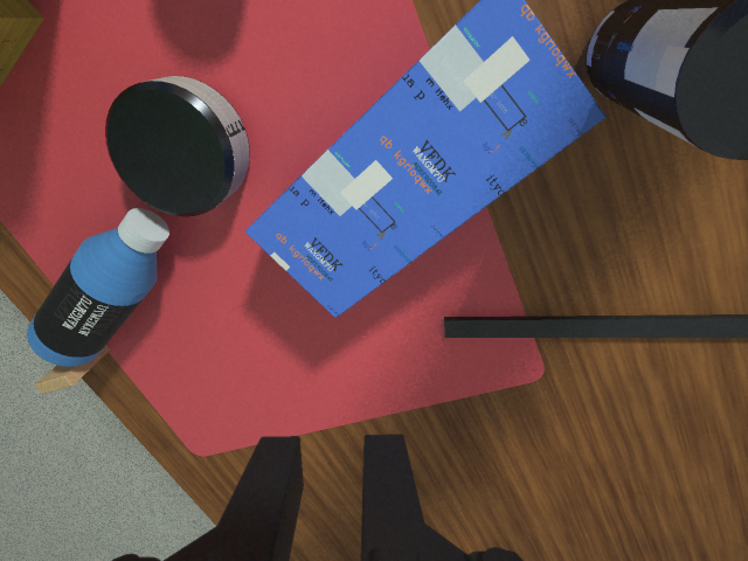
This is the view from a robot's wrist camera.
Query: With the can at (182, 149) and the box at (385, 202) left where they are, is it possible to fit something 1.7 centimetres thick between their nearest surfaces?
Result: Yes.
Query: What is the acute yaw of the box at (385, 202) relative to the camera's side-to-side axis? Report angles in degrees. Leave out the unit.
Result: 43
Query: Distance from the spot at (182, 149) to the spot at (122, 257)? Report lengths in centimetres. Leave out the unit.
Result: 9.3
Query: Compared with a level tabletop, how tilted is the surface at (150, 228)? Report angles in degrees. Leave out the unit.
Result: 90
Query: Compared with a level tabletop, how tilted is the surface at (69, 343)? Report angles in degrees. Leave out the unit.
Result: 21
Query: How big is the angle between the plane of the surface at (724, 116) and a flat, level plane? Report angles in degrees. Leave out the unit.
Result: 0
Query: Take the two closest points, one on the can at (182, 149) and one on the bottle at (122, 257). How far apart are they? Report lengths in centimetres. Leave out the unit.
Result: 1.4
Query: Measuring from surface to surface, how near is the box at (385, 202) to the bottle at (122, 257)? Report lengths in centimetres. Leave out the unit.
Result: 8.0
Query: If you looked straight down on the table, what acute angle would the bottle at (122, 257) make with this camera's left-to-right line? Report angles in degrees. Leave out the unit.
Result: 47
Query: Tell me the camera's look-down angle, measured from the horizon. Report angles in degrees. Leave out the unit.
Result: 60
